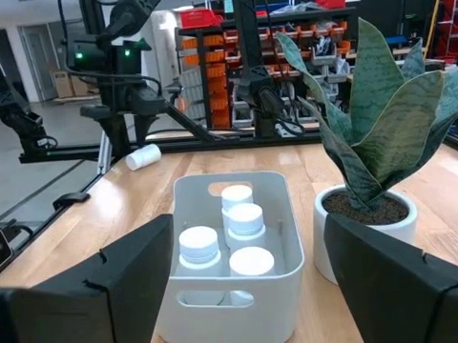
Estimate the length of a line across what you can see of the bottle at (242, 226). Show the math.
Actual size ≈ 3.7 cm
Endpoints: (227, 230), (263, 223)
Size in pixels = √((263 - 227)² + (230 - 223)²) = 37 px
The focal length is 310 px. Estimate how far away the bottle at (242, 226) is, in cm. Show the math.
Distance from the camera = focal length × actual size / size in pixels = 310 × 3.7 / 37 = 31.0 cm
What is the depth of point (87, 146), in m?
0.809
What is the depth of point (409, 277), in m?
0.065
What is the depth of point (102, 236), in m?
0.436
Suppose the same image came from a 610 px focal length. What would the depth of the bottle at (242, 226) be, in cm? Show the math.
Distance from the camera = focal length × actual size / size in pixels = 610 × 3.7 / 37 = 61.0 cm
